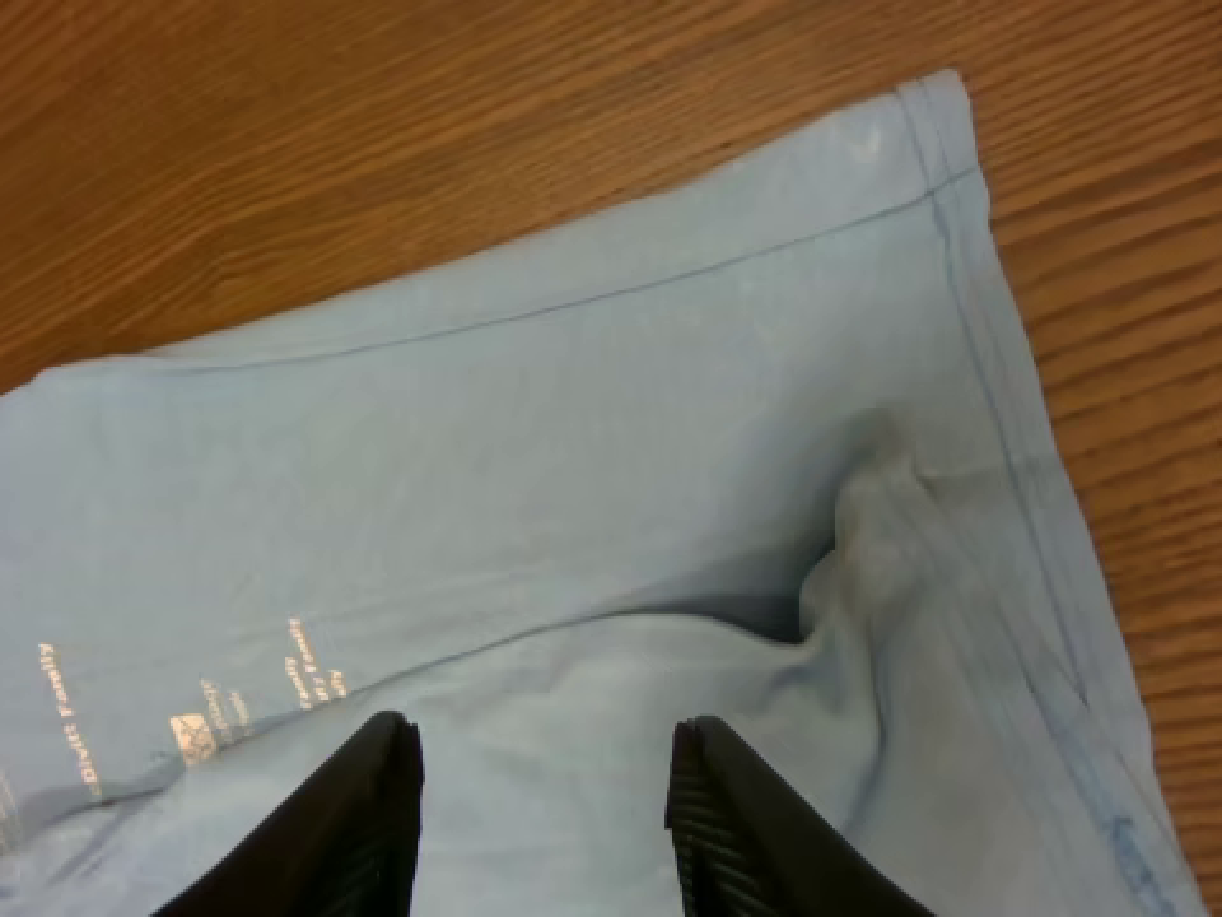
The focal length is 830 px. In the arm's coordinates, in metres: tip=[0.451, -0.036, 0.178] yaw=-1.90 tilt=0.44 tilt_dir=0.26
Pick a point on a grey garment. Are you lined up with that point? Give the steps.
Grey garment: pixel (619, 482)
Going straight down, the gripper lands at: (688, 525)
Offset right in the image ≈ -0.024 m
Offset up in the image ≈ 0.014 m
Image right, in the arm's axes = (cos(yaw), sin(yaw)) = (cos(-1.90), sin(-1.90)) = (-0.323, -0.946)
Image up, in the arm's axes = (-sin(yaw), cos(yaw)) = (0.946, -0.323)
Move = offset right × image right + offset up × image up = -0.024 × (-0.323, -0.946) + 0.014 × (0.946, -0.323) = (0.021, 0.018) m
Target = tip + move = (0.451, -0.036) + (0.021, 0.018) = (0.472, -0.018) m
Length of the move = √(0.021² + 0.018²) = 0.028 m
Lined up (within 0.02 m)? 0.028 ≥ 0.02, so no
